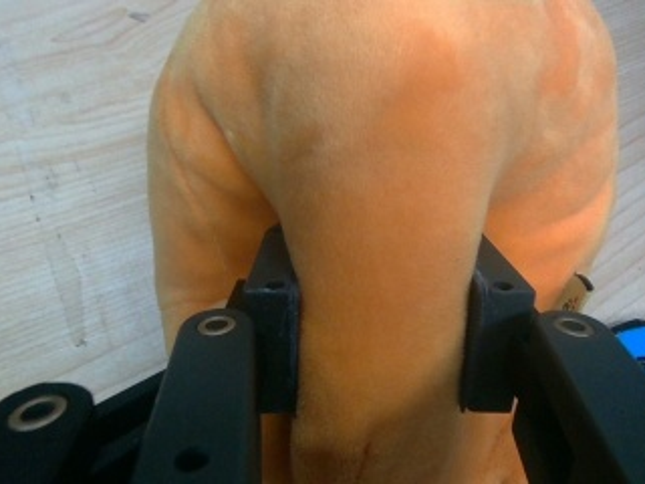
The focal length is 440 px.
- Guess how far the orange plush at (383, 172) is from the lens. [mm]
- Approximately 74 mm.
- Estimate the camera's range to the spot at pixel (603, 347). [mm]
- Looks like 66 mm.
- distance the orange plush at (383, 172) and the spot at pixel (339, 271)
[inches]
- Around 0.7 in.
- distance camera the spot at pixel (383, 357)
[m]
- Looks like 0.077 m.
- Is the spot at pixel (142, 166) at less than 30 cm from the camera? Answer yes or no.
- Yes
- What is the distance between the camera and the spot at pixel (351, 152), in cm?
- I'd say 7.5 cm.
